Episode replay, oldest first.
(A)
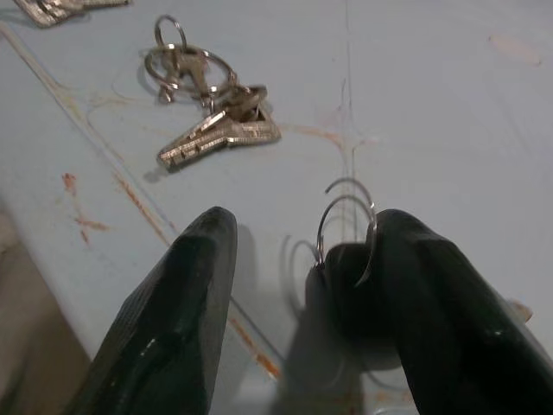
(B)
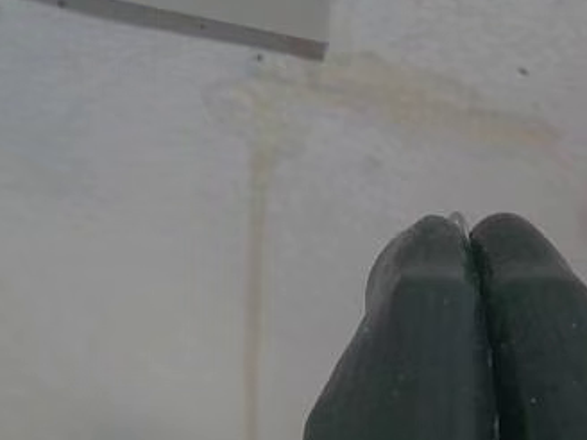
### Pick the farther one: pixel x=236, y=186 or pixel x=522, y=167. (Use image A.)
Pixel x=522, y=167

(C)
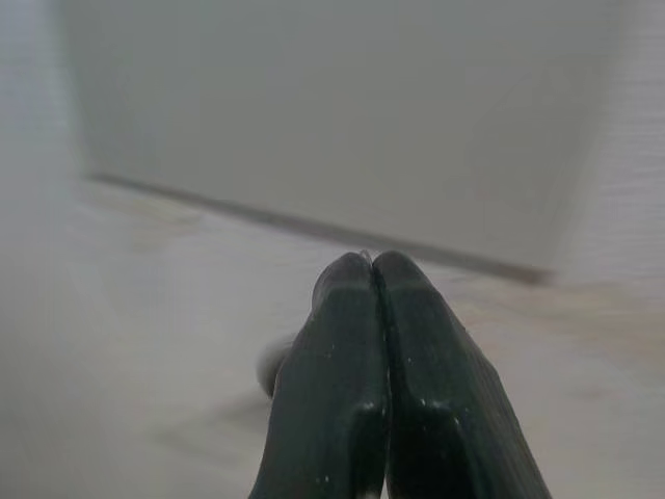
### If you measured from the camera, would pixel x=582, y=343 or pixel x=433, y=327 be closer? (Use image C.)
Pixel x=433, y=327

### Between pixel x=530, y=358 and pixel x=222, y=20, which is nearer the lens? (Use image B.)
Pixel x=530, y=358

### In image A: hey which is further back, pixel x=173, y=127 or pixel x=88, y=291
Pixel x=173, y=127

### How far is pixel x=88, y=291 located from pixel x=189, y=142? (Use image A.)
0.058m

